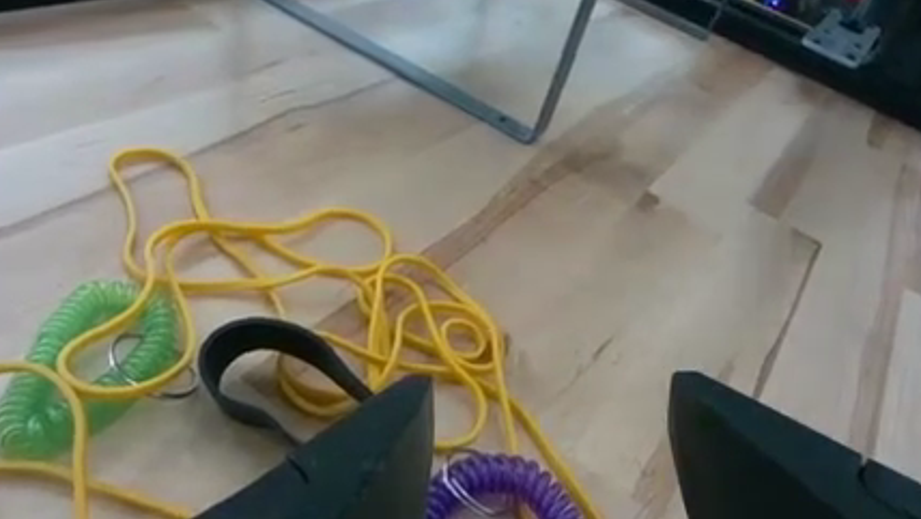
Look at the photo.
Left or right of the claw is the green coil at (31,418)?
left

How far ahead of the fingertips is the green coil at (31,418), measured along the gripper's pointing direction (mm)?
44 millimetres

From the end effector's own viewpoint, up or down to point at the green coil at (31,418)?
down

